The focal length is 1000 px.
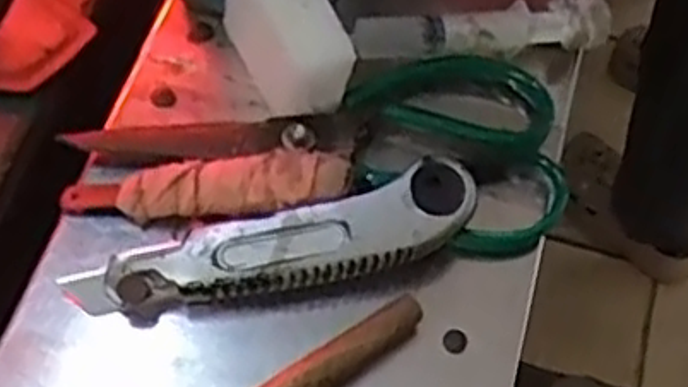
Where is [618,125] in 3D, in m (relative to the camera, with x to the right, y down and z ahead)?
(0.437, -0.110, 1.560)

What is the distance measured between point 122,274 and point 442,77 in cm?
17.4

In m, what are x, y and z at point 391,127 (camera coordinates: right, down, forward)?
(0.022, -0.030, 0.467)

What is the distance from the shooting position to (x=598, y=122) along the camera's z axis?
156.6 cm

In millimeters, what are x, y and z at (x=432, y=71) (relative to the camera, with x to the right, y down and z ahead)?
(42, -58, 478)

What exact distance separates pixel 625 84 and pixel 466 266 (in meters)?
1.215

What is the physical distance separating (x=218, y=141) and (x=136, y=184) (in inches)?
1.58

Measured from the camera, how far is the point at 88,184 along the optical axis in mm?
445

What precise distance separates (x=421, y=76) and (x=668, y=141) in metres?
1.076

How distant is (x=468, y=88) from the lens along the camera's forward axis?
48.3cm

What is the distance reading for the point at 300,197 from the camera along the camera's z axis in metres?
0.420

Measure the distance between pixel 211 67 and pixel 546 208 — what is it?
6.63 inches

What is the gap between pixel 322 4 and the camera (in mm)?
431

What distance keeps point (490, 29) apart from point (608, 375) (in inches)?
40.25

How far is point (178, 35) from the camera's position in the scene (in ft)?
1.631

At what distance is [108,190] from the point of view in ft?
1.445

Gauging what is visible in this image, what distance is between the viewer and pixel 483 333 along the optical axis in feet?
1.372

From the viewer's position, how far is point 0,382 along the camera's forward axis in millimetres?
397
